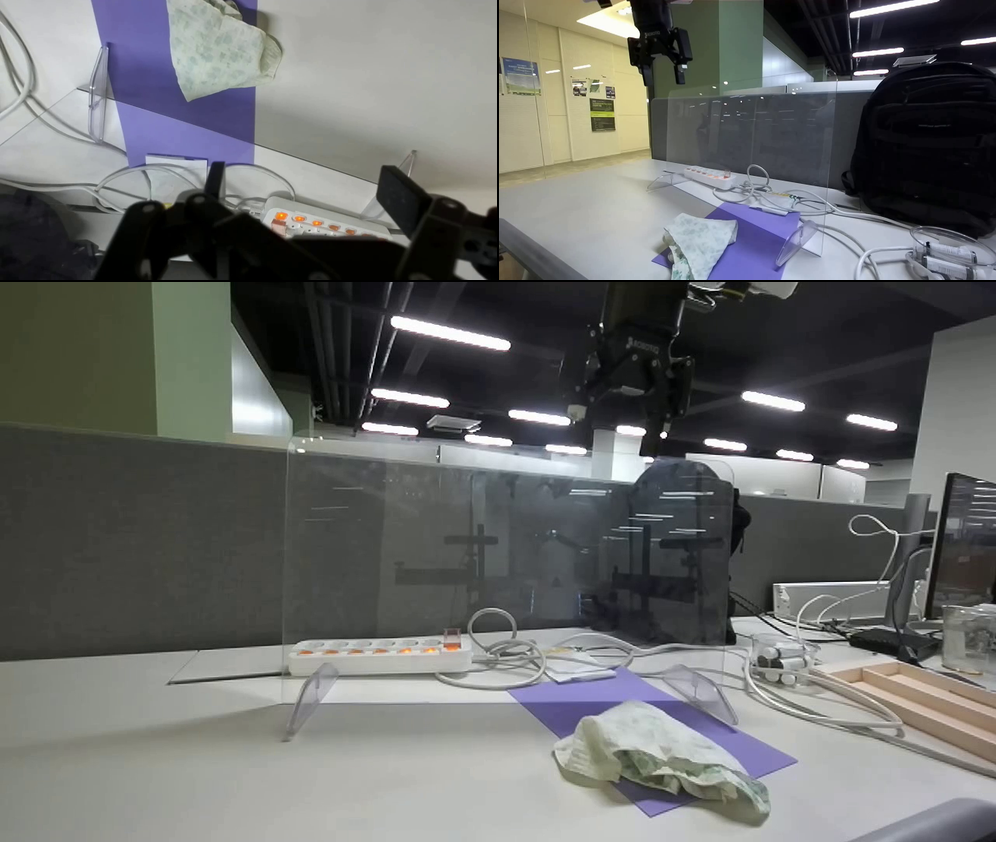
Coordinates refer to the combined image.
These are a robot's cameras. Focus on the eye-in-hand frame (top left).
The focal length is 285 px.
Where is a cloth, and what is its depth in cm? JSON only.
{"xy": [218, 51], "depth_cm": 43.3}
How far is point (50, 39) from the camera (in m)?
0.468
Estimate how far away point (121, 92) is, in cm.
51.7
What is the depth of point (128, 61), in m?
0.488
